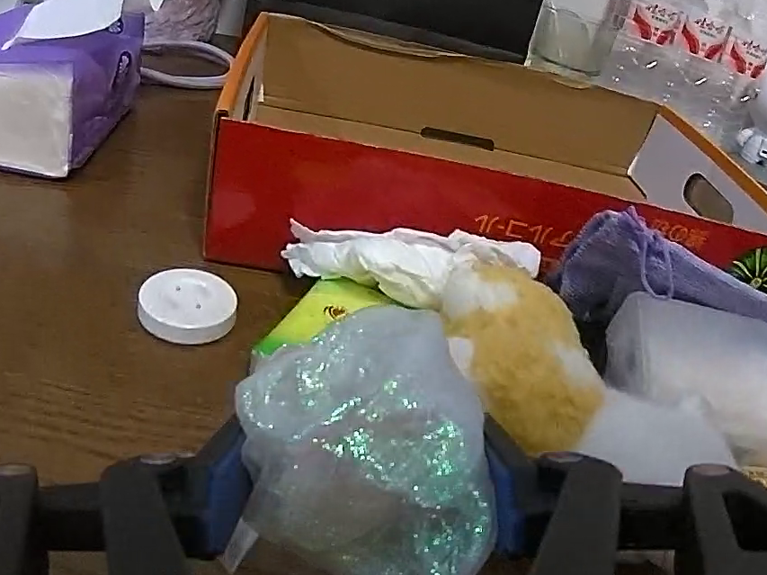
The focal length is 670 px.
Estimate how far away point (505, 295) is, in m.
0.226
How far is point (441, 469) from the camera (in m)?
0.115
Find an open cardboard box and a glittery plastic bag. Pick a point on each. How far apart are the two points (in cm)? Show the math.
Open cardboard box: pixel (459, 190), depth: about 28.2 cm
Glittery plastic bag: pixel (369, 451), depth: about 11.7 cm
Offset across the image: about 7.6 cm
Depth offset = 28.2 - 11.7 = 16.5 cm
Total distance = sqrt(offset across the image^2 + depth offset^2) = sqrt(7.6^2 + 16.5^2) = 18.2 cm
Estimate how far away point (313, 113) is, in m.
0.487
